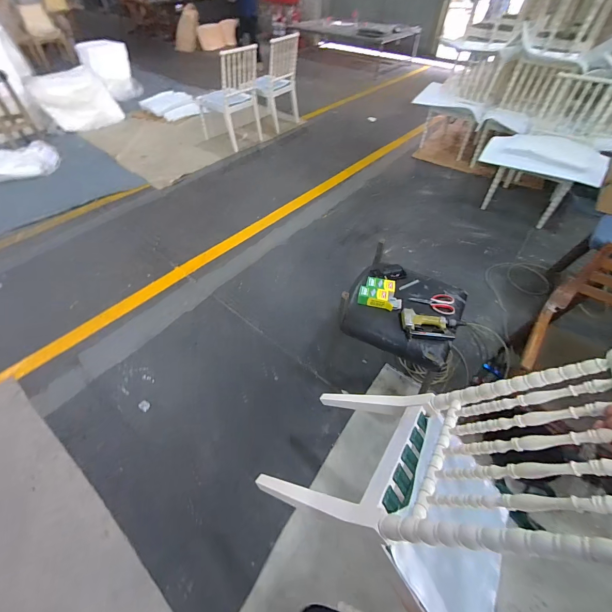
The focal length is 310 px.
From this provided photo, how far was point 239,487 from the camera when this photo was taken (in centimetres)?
133.9

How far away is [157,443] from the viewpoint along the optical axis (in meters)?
1.458

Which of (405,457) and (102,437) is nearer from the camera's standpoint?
(405,457)

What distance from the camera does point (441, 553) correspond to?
76.1cm

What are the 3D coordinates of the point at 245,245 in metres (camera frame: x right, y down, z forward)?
(-0.477, -0.476, 2.383)

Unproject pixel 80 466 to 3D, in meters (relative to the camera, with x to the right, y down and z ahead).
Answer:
(-0.991, 0.701, 1.375)

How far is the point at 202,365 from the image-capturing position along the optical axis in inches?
67.92

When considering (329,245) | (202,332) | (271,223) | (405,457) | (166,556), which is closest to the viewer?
(405,457)

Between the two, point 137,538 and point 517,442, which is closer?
point 517,442

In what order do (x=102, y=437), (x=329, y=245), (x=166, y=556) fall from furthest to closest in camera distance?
1. (x=329, y=245)
2. (x=102, y=437)
3. (x=166, y=556)

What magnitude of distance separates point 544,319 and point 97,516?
6.435 feet

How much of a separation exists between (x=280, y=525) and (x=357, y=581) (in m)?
0.329

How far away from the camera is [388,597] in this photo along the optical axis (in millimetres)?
1020

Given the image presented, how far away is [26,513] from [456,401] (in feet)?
5.640

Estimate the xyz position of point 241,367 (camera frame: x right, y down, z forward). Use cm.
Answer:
(-35.3, 33.0, 170.9)

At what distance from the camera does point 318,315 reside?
1810 millimetres

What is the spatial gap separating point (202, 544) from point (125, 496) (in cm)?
39.4

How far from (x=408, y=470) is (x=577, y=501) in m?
0.385

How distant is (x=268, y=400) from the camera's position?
62.30 inches

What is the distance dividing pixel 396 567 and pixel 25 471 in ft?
5.123

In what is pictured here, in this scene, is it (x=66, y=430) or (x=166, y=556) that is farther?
(x=66, y=430)

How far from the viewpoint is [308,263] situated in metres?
2.237

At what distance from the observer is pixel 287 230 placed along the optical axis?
2.447 metres
